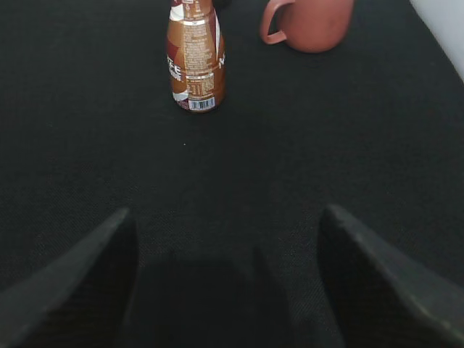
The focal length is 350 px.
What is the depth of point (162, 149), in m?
0.340
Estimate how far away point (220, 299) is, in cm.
26.0
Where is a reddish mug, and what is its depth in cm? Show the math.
Pixel: (311, 21)
Endpoints: (260, 26), (348, 26)
Size in the image = 348 - 260 = 88 px
Actual size ≈ 10.3 cm
Depth = focal length * actual size / size in the image = 350 * 10.3 / 88 = 41.0 cm
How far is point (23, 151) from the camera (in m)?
0.337
